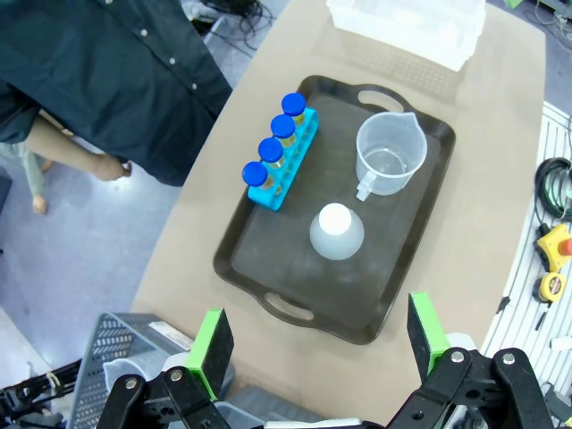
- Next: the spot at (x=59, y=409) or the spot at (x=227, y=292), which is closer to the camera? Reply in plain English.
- The spot at (x=227, y=292) is the nearer one.
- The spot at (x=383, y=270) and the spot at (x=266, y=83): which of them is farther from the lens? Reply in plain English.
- Looks like the spot at (x=266, y=83).
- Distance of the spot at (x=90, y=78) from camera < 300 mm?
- No.
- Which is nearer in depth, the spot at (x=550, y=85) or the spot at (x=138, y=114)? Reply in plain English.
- The nearer one is the spot at (x=138, y=114).
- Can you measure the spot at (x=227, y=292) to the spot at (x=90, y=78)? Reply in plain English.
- It comes to 444 mm.
